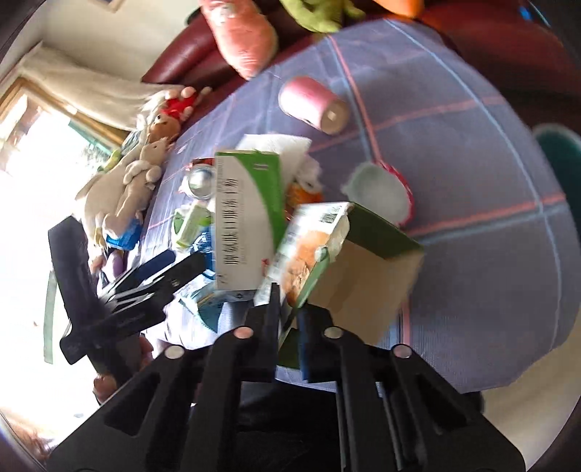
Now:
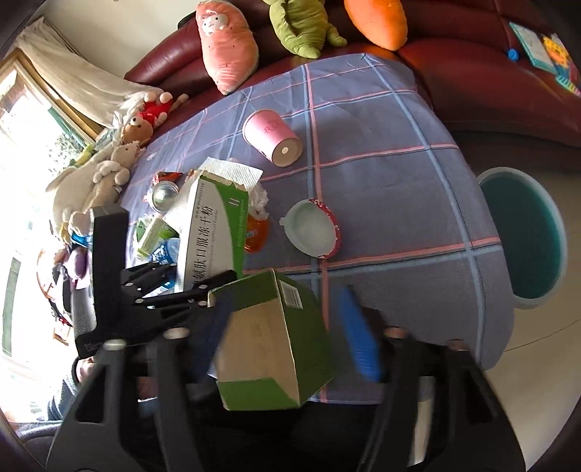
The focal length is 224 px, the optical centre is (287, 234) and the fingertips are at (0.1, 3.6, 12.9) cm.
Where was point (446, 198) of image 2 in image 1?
[510, 155]
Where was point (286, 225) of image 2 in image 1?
[350, 194]
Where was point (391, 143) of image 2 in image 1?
[441, 98]
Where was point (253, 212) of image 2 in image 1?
[305, 185]
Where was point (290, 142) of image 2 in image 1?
[335, 106]
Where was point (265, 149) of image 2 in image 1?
[309, 116]
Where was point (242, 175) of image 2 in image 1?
[286, 145]
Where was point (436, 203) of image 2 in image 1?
[501, 161]
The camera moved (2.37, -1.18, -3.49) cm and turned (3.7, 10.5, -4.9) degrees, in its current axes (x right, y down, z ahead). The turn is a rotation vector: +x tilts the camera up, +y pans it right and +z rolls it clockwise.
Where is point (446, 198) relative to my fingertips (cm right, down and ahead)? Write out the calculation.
In image 1: (510, 155)
Lens distortion: too large to triangulate
Depth ≈ 20.8 cm
Right of the camera ≈ 18.3 cm
Down from the camera ≈ -4.2 cm
Offset = (right, down, depth) - fingertips = (18.3, -4.2, 20.8) - (0.1, 3.6, 12.9) = (18.2, -7.8, 7.9) cm
Between the fingers? no
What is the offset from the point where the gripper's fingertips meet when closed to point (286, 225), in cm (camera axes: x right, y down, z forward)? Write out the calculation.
In image 1: (350, 194)
Lens distortion: small
Corrected for the turn = (350, 194) rotated by (-3.7, -10.5, 4.9) degrees = (310, 213)
Disparity in x = 310 - 286 = 24 px
Pixels from centre = 310 - 287 = 23 px
Depth = (focal length * move right - pixels from centre * move ahead) / disparity = (224 * 2.37 - 23 * (-3.49)) / 24 = (530.88 - (-80.27)) / 24 = 611.15 / 24 = 25.5 cm
Right of the camera = (x - centre x) * depth / focal length = (286 - 287) * 25.5 / 224 = -0.1 cm
Down from the camera = (y - centre y) * depth / focal length = (225 - 234) * 25.5 / 224 = -1.0 cm
Offset = (right, down, depth) - fingertips = (-0.1, -1.0, 25.5) - (0.1, 3.6, 12.9) = (-0.2, -4.6, 12.6) cm
Between the fingers? no
